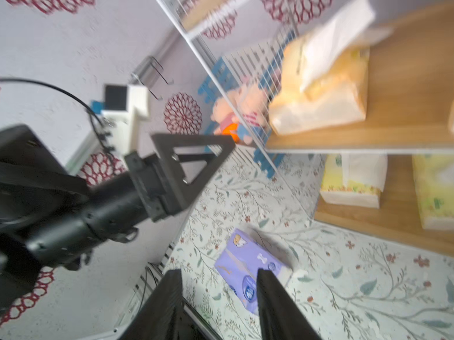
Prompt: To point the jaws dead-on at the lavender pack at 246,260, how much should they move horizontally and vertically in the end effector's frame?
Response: 5.7 centimetres to the right, then 25.0 centimetres down

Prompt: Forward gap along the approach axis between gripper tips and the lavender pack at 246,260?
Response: 22.5 centimetres

